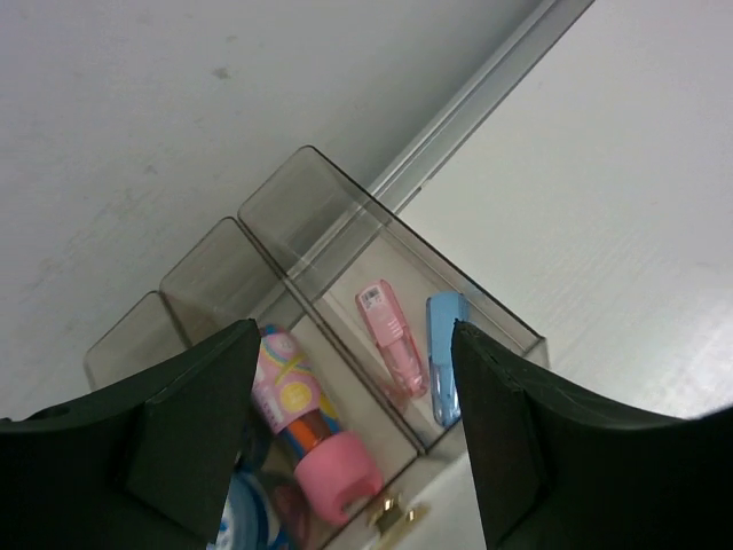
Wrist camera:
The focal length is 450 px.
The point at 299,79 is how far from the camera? Approx. 31.9 centimetres.
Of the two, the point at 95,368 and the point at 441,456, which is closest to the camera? The point at 441,456.
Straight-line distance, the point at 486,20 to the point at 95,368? Approx. 42.7 centimetres.
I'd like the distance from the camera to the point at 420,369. Approx. 28.9 centimetres.
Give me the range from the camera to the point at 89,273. Approx. 30.4 centimetres.
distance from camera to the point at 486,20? Approx. 39.1 centimetres.
